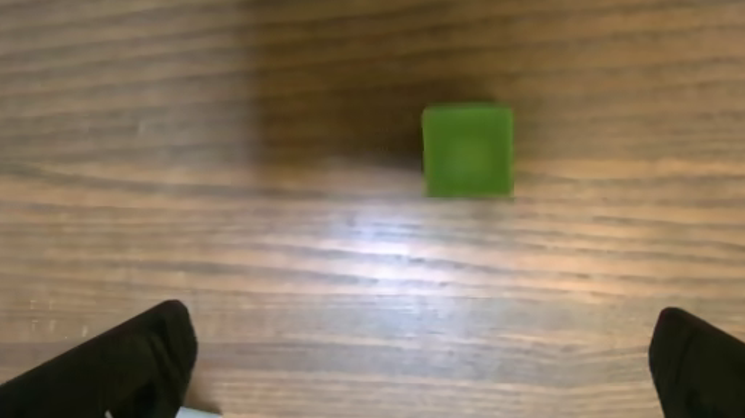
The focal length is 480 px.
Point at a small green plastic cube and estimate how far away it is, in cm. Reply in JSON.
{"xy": [468, 131], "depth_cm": 14.0}
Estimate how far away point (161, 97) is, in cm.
16.9
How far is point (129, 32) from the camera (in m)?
0.165
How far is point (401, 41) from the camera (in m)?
0.161
